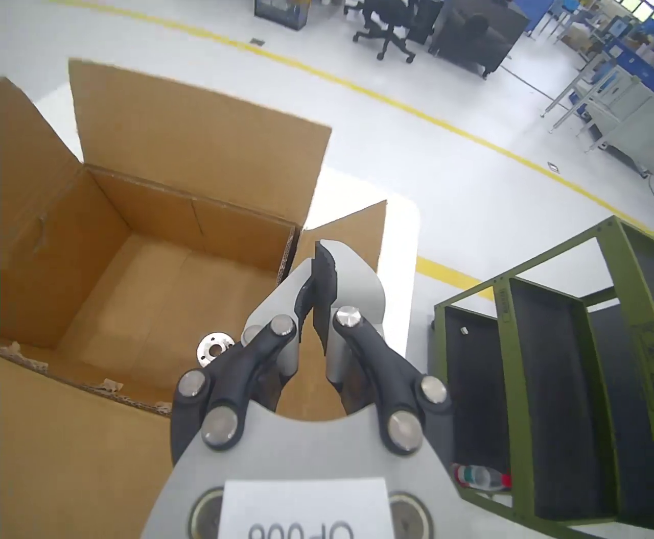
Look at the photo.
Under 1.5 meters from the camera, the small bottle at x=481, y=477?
yes
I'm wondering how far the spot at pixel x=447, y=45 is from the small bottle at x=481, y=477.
3.74 meters
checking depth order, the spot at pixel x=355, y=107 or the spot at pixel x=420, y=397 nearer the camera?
the spot at pixel x=420, y=397
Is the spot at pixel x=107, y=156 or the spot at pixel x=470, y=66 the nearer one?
the spot at pixel x=107, y=156
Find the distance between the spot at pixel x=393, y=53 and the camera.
2.40 meters
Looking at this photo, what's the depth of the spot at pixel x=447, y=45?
2.52 meters
